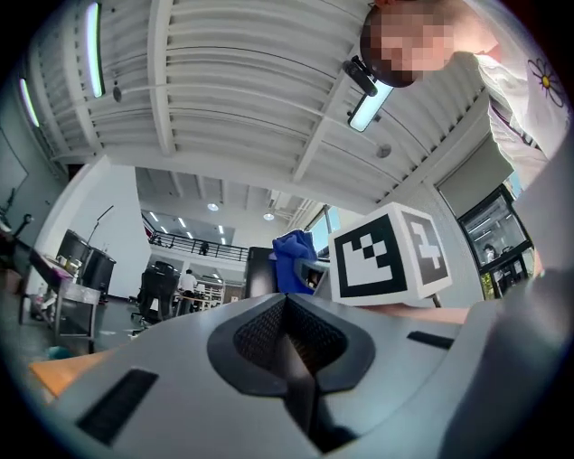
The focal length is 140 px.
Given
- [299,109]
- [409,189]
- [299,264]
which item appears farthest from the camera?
[409,189]

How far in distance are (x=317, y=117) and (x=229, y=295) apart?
19.853 ft

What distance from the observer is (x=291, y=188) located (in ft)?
6.558

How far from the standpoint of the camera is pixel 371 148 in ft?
5.286

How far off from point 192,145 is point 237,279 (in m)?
5.006

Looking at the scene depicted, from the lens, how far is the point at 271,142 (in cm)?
162.0

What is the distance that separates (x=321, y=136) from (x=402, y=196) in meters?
1.980

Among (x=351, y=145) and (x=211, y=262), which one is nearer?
(x=351, y=145)

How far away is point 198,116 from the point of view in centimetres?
119.3

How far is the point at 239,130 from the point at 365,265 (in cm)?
198.4

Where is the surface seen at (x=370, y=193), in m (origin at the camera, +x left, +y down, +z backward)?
(-1.661, -0.709, -2.438)

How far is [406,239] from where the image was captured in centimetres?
7.0

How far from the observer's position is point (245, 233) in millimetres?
5460

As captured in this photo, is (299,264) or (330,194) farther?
(330,194)

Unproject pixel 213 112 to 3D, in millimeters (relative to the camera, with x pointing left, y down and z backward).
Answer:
(866, -1387, -1192)

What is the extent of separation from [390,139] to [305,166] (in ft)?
4.271

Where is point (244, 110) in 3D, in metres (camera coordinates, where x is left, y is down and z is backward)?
(0.489, -1.373, -1.232)

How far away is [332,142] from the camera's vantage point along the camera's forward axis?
1.601 metres

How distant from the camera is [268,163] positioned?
192.3cm

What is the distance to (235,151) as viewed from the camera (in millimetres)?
1709

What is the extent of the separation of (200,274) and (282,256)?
6.079 metres

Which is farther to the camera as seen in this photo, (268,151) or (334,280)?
(268,151)

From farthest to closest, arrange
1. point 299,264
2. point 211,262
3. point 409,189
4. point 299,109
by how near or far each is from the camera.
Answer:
1. point 211,262
2. point 409,189
3. point 299,109
4. point 299,264
